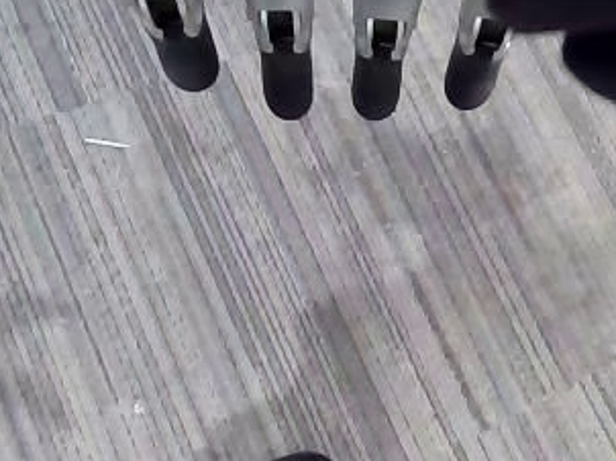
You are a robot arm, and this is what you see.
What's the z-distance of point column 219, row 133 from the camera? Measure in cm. About 69.6cm
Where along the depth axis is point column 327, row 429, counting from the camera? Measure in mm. About 639mm
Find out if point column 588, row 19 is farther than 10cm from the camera No
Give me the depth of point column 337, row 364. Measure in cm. About 65.2cm
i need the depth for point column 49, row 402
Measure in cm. About 63.2cm
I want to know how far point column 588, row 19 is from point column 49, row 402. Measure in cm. About 66.0cm
